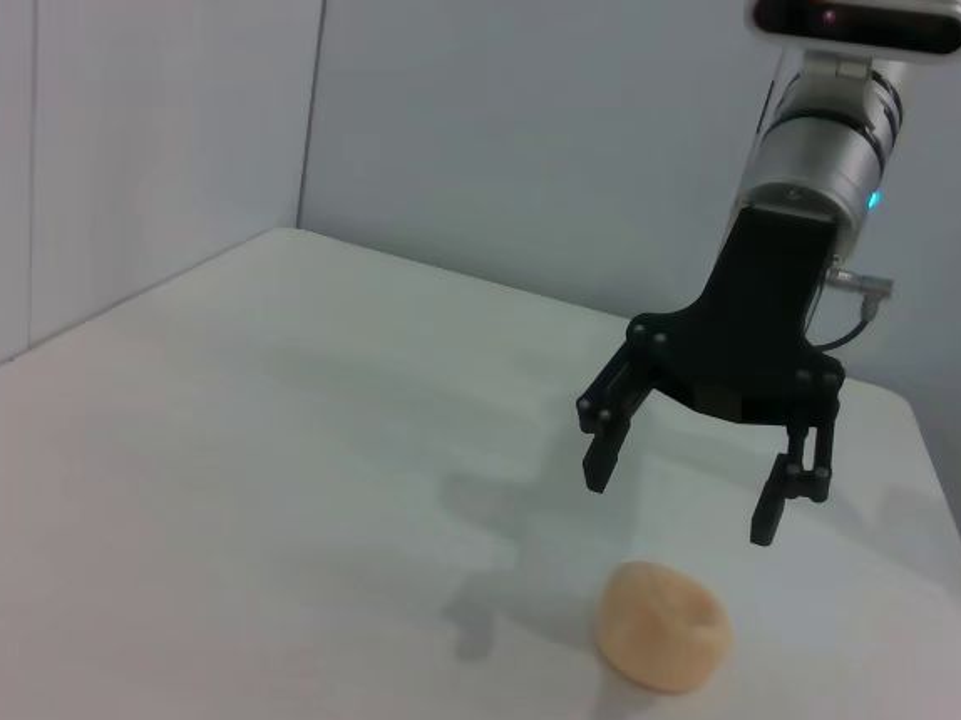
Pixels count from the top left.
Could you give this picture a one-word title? Robotics
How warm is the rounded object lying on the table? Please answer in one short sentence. I can't tell its temperature from a photo.
I need the width of the pastry at (662, 627). No need to be exact. Don't use digits. Sixty-two millimetres
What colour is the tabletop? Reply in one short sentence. The tabletop is white.
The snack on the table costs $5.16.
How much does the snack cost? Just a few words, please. It costs $5.16.
